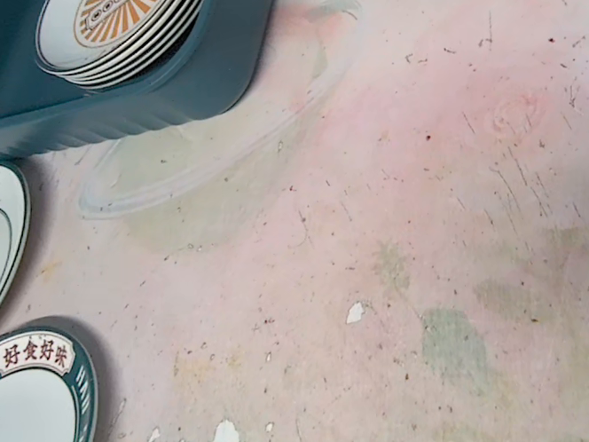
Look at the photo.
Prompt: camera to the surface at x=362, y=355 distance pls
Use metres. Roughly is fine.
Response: 0.35

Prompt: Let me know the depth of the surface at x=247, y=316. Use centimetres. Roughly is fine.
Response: 41

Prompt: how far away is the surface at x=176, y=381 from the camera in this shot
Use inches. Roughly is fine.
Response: 17

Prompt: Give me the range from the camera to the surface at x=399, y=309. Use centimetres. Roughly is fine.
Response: 34

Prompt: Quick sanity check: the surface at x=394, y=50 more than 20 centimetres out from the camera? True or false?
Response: True

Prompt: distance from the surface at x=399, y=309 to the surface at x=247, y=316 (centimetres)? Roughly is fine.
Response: 11

